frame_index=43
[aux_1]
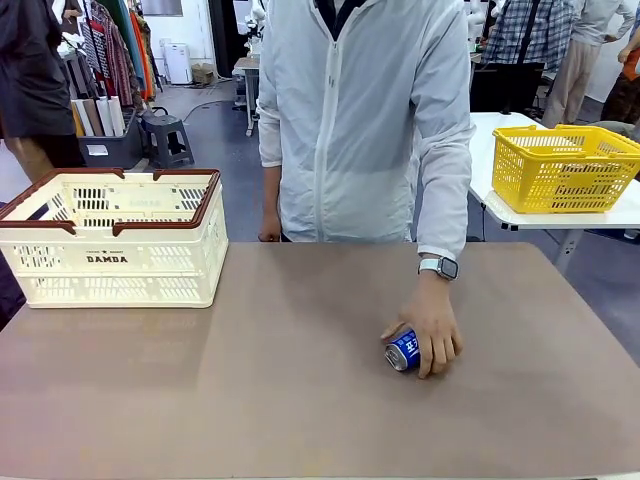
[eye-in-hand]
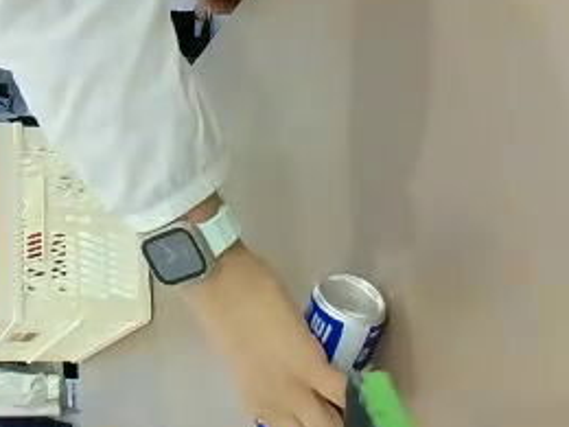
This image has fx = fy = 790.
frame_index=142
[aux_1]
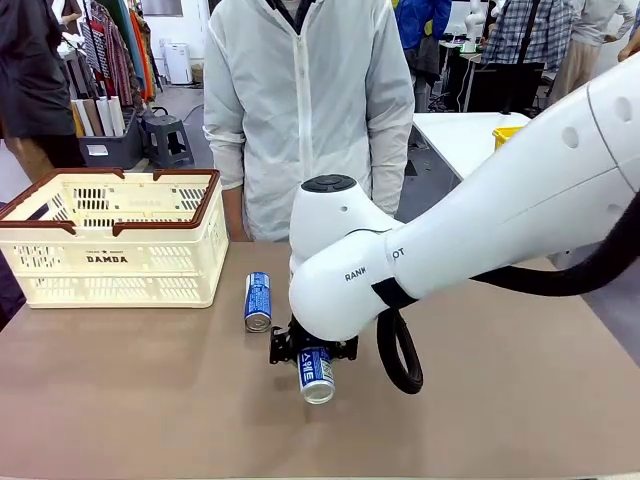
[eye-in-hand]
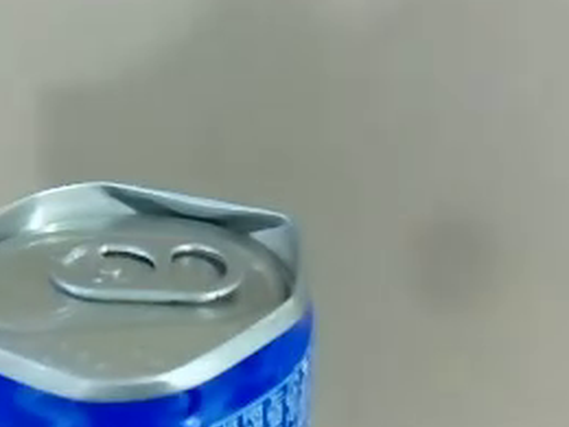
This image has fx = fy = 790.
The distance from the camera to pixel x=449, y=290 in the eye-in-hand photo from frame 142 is 7.4 in.
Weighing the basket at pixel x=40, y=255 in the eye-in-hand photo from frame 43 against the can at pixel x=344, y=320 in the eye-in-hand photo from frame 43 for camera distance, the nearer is the can.
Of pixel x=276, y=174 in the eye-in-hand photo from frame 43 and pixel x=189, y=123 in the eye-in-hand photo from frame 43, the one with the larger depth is pixel x=276, y=174 in the eye-in-hand photo from frame 43.
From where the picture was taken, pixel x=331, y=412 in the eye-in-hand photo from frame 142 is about 7.9 in away.
